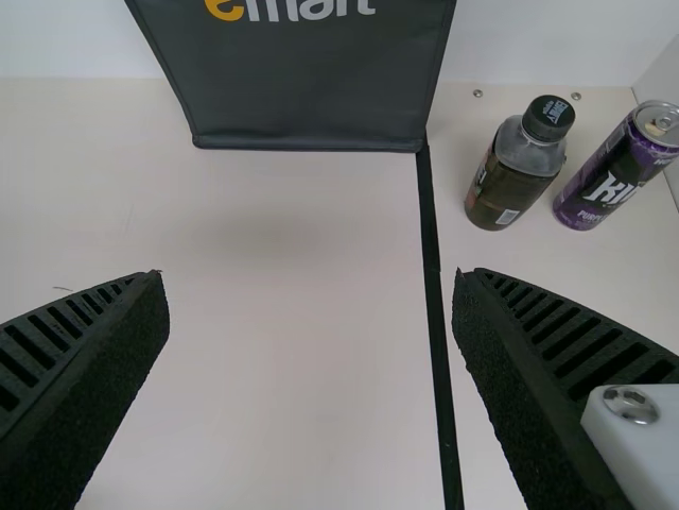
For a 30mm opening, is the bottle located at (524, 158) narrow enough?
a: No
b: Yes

a

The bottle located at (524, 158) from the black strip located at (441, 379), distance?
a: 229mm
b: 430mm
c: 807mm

a

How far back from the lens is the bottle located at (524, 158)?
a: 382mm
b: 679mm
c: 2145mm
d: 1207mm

a

